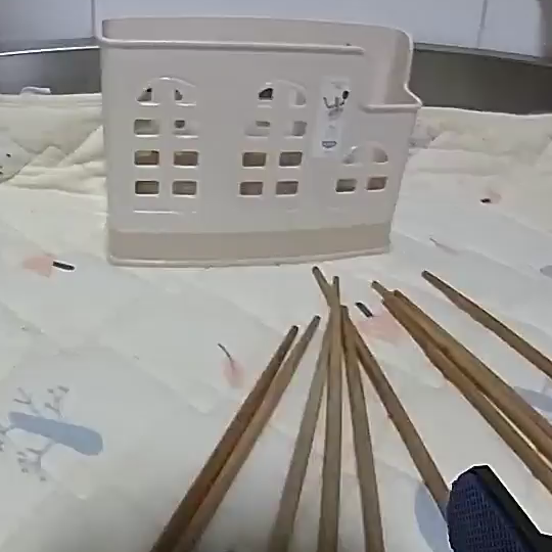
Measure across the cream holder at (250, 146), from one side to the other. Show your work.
Actual size ≈ 15.5 cm
Edge pixels: (259, 18), (259, 263)
Size in pixels = 263 - 18 = 245 px
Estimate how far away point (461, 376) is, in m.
0.31
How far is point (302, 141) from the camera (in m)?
0.35
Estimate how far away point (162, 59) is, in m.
0.31
